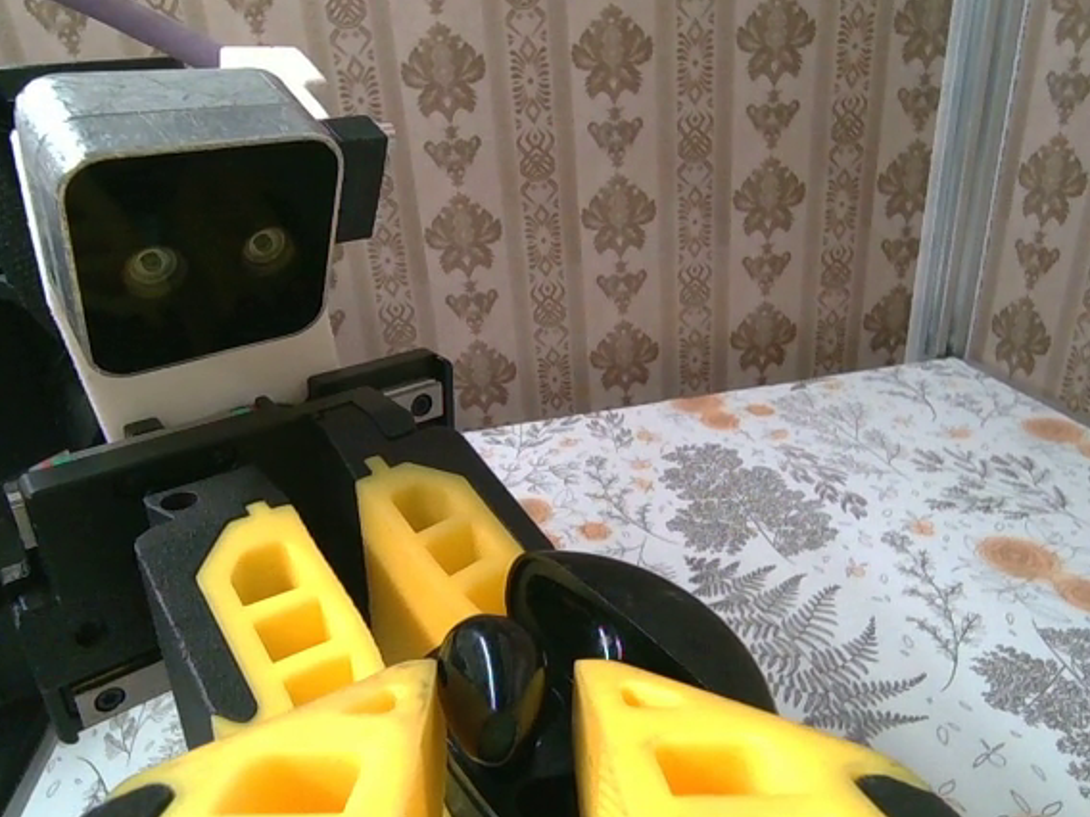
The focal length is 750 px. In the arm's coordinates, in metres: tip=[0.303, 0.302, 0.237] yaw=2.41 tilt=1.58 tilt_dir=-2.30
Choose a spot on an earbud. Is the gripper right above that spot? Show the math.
Earbud: pixel (492, 664)
Spot straight below the gripper: (514, 699)
Gap right in the picture: about -0.002 m
Gap up in the picture: about -0.006 m (measured parallel to the ground, though from here the point appears above the landing spot)
Picture right, in the arm's axes = (cos(yaw), sin(yaw)) = (cos(2.41), sin(2.41)) = (-0.744, 0.668)
Picture up, in the arm's axes = (-sin(yaw), cos(yaw)) = (-0.668, -0.744)
Move = gap right * picture right + gap up * picture up = -0.002 * (-0.744, 0.668) + (-0.006) * (-0.668, -0.744) = (0.005, 0.003) m
New position = tip + move = (0.303, 0.302) + (0.005, 0.003) = (0.308, 0.305) m
Distance to move = sqrt(0.005^2 + 0.003^2) = 0.006 m
Lined up (within 0.02 m)? 0.006 < 0.02, so yes
